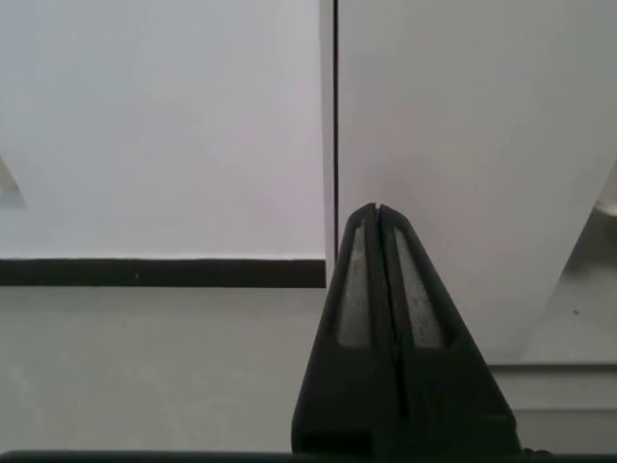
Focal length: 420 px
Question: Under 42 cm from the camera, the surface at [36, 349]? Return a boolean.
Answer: False

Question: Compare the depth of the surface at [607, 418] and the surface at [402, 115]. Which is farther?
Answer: surface at [607, 418]

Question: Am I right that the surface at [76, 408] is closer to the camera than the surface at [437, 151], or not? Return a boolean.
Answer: False

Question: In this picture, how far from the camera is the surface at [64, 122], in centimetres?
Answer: 56.6

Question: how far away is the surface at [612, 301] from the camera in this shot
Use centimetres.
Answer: 51.5

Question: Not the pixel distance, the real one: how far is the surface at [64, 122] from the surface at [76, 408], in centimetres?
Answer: 37.6

